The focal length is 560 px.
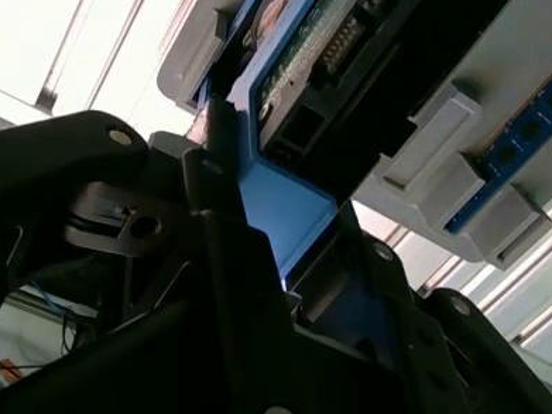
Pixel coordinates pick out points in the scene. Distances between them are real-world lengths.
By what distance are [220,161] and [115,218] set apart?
0.99 inches

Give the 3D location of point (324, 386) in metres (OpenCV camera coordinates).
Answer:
(0.007, 0.026, 0.081)

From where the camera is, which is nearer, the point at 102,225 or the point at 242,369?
the point at 242,369

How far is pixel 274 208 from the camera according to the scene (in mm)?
118

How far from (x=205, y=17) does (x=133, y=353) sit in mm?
196

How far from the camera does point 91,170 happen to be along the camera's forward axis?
0.095 m

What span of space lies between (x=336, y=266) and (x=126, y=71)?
17.5 cm

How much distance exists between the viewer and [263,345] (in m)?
0.074

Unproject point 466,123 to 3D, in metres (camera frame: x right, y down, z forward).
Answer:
(0.087, -0.038, 0.265)

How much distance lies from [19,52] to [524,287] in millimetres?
304

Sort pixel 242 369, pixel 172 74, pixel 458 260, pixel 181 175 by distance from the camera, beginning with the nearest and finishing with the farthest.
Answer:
pixel 242 369 < pixel 181 175 < pixel 172 74 < pixel 458 260

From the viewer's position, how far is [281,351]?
0.075 metres

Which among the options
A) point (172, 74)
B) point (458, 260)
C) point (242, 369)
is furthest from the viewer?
point (458, 260)

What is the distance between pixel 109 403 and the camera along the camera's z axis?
2.51 inches

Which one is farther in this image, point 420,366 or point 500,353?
point 500,353

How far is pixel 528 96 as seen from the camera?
0.885 feet

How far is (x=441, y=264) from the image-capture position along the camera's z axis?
0.331 metres

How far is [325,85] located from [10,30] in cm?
19.5

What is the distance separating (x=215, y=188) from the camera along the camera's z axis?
0.344ft

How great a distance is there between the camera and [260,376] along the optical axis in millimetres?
70

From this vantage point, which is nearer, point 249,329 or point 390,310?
point 249,329

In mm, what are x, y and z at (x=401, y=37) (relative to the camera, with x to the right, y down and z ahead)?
(22, -30, 102)

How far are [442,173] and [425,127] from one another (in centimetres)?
2.9
